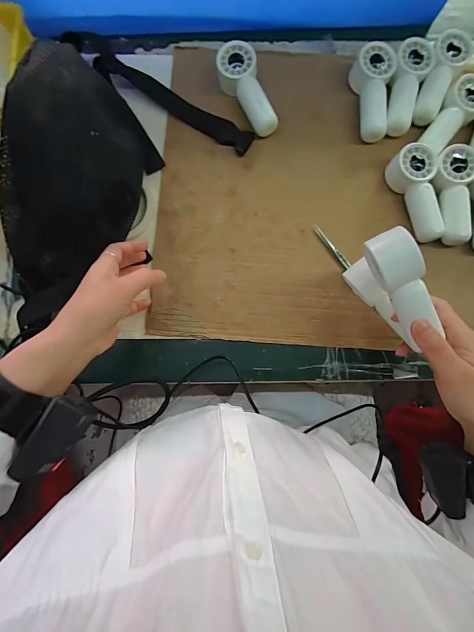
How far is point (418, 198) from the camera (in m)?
0.357
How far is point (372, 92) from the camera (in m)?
0.376
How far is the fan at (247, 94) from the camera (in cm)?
38.9
